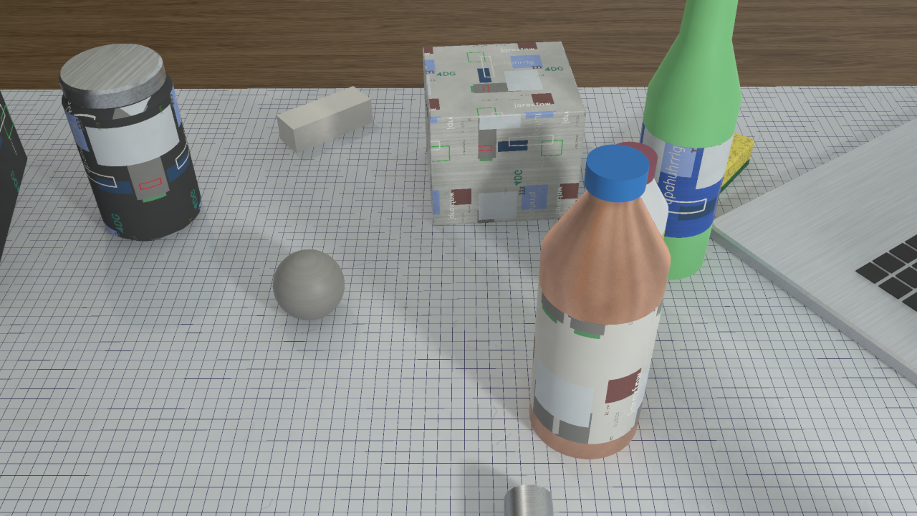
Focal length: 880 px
Operator: I'd like the distance from the camera to the block at pixel (324, 119). (Unit: centimetres) Just the number.
Robot: 76.4
Operator: I'd like the distance from the camera to the surface at (120, 222). (Unit: centimetres) Just the number.
Robot: 65.9
Operator: I'd like the distance from the camera to the ball at pixel (309, 284). (Unit: centimetres) Just the number.
Robot: 57.8
